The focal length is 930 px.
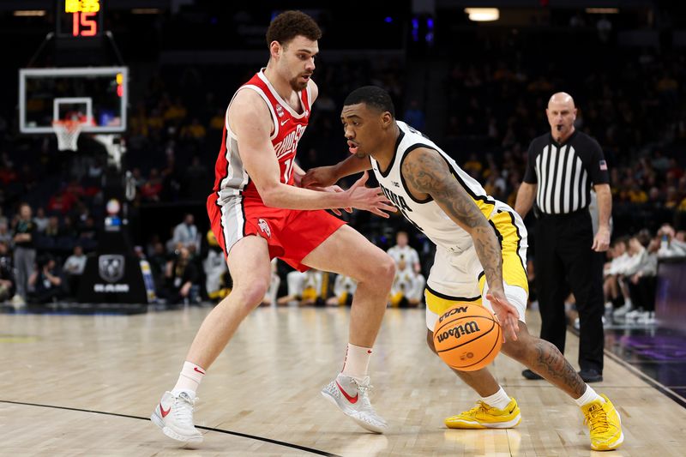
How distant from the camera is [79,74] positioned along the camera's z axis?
13.8 m

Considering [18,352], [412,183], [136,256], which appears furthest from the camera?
[136,256]

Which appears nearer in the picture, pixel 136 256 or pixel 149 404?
pixel 149 404

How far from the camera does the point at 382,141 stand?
411cm

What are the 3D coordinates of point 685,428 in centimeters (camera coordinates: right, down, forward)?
(166, 97, 450)

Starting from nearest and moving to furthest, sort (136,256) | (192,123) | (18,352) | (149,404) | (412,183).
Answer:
1. (412,183)
2. (149,404)
3. (18,352)
4. (136,256)
5. (192,123)

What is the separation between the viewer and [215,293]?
1708 cm

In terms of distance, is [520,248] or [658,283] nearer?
[520,248]

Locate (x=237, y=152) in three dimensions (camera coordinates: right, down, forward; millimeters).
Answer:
(-513, -370, 4508)

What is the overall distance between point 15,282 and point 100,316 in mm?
5489

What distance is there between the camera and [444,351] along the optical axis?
12.9ft

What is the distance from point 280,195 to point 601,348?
3.11 metres

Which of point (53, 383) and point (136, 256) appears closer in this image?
point (53, 383)

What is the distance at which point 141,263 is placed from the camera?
1471cm

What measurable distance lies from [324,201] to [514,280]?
36.4 inches

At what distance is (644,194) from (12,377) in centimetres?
1433

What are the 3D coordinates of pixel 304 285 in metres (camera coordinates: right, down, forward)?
(-0.68, 1.03, 16.67)

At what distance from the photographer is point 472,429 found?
4.57 meters

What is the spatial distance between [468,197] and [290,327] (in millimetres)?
7508

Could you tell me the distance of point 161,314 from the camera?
45.0 ft

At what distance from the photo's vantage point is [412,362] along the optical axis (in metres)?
7.42

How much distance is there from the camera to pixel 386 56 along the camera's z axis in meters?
26.7

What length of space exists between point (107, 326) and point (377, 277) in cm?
737
